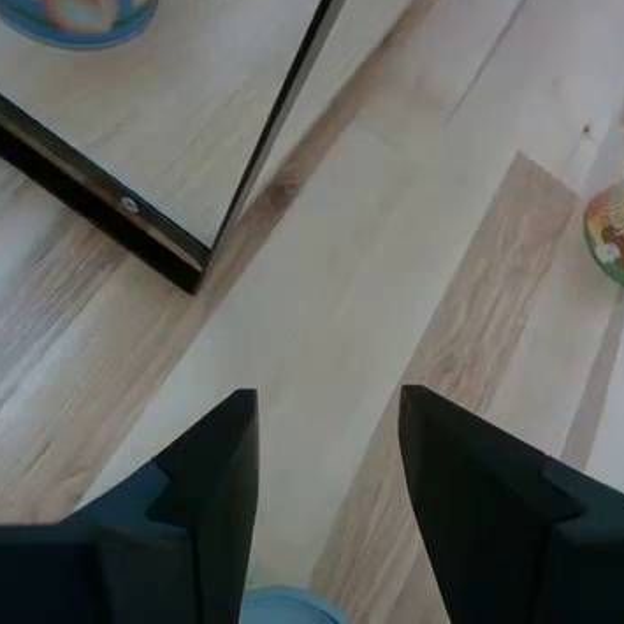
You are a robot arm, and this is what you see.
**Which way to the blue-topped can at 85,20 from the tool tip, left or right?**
left

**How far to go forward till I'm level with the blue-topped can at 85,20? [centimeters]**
around 14.5 cm

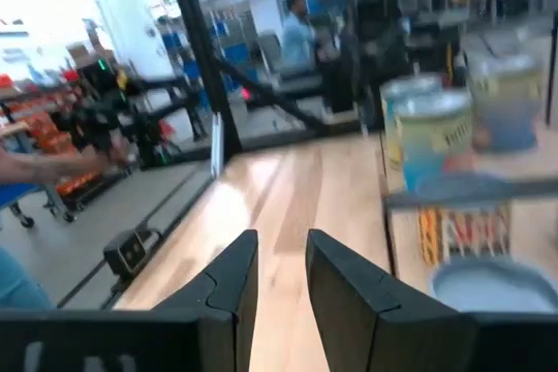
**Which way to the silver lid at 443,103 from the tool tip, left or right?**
right

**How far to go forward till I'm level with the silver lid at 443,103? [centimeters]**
around 22.9 cm

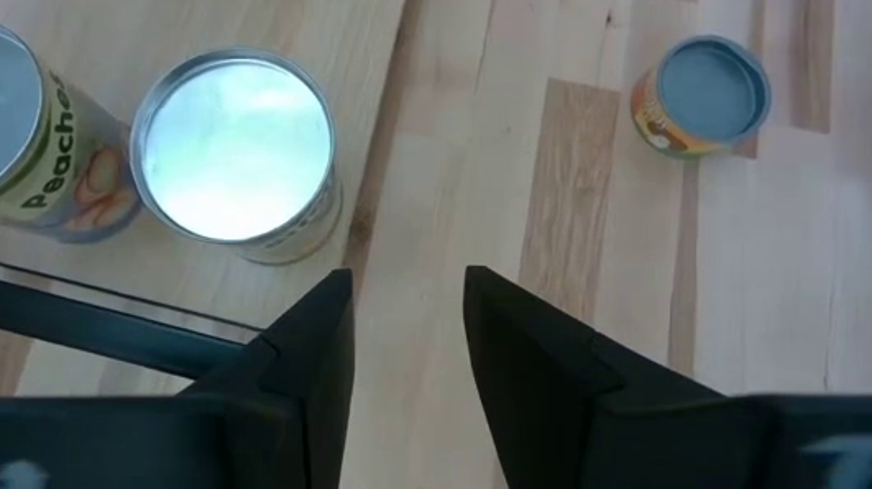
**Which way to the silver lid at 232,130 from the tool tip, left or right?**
left

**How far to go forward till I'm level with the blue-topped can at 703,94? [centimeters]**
around 21.2 cm

